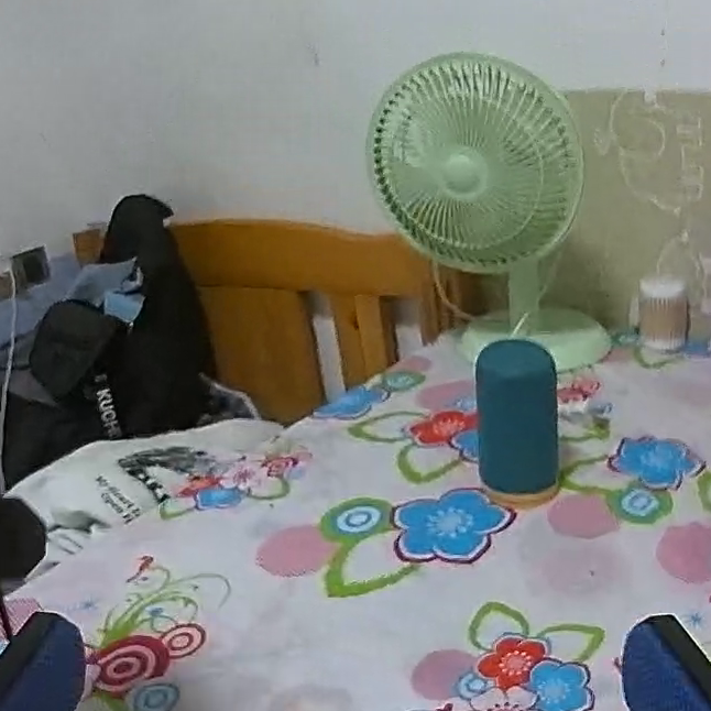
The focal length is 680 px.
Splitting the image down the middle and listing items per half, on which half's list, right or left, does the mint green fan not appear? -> Left
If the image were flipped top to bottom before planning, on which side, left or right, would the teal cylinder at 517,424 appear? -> Right
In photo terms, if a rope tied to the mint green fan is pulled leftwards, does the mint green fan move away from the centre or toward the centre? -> Toward the centre
